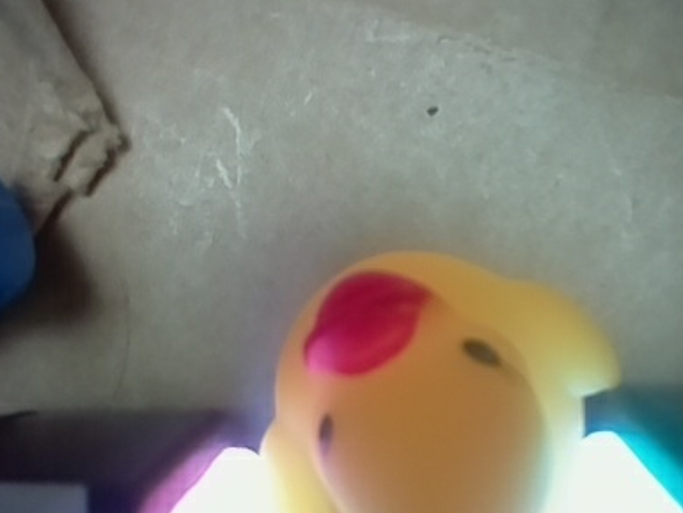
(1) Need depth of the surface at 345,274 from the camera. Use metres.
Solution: about 0.063 m
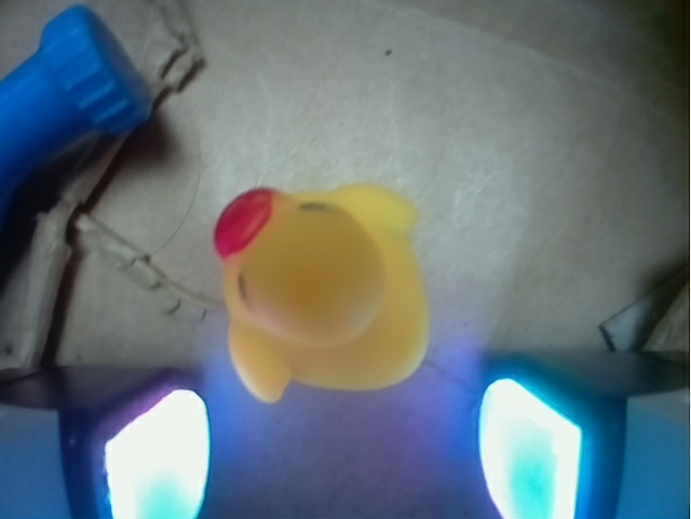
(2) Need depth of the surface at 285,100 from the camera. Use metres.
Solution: about 0.064 m
